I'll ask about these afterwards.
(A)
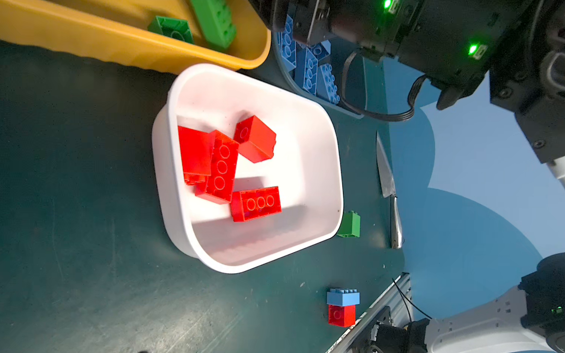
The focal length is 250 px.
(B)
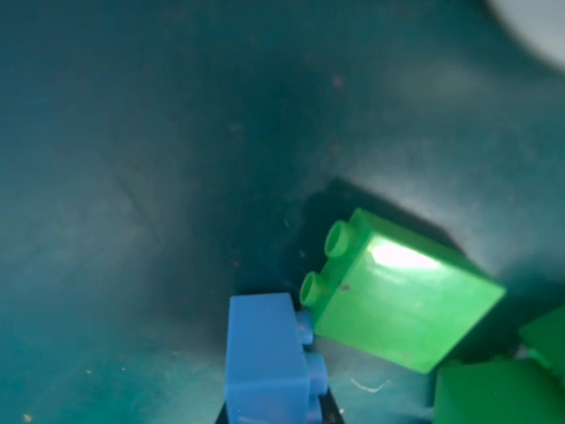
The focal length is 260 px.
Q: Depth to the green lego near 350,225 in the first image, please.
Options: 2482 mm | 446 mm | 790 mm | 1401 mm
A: 446 mm
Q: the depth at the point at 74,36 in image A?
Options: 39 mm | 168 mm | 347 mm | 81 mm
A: 168 mm
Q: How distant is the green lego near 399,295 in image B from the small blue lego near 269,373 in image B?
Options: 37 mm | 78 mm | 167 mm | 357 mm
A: 37 mm
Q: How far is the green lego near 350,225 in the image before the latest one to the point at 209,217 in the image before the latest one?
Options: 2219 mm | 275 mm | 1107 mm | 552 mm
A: 275 mm
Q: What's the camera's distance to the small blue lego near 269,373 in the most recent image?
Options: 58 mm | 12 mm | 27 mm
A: 58 mm
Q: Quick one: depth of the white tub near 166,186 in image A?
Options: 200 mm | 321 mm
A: 200 mm
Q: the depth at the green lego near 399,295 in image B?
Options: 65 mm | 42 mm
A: 65 mm
